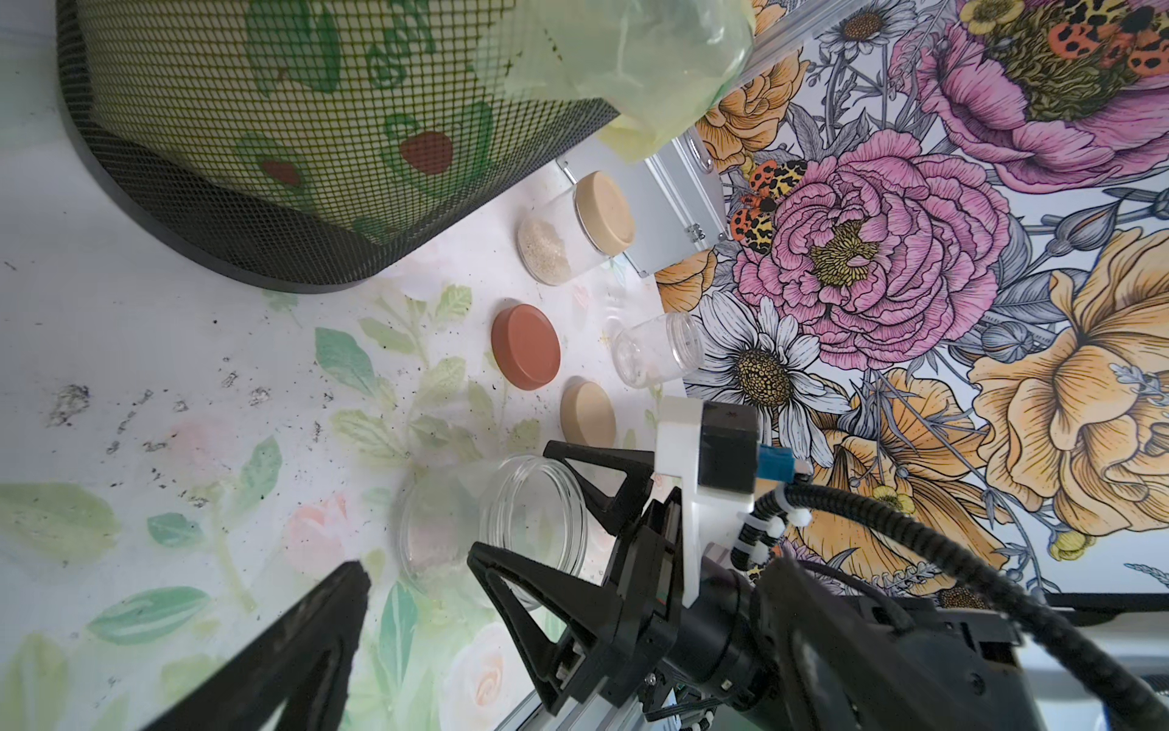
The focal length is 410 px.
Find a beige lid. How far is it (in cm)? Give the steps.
Location: (603, 206)
Edges: (585, 177), (625, 249)
Span in the image = sqrt((625 - 585)**2 + (249 - 177)**2) = 82 px
Real span ~ 8.2 cm
Depth = focal length * real span / span in the image = 410 * 8.2 / 82 = 41.0 cm
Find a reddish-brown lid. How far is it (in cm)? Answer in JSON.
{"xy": [525, 343], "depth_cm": 40.6}
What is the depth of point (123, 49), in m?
0.157
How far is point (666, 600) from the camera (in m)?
0.198
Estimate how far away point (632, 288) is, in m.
0.685
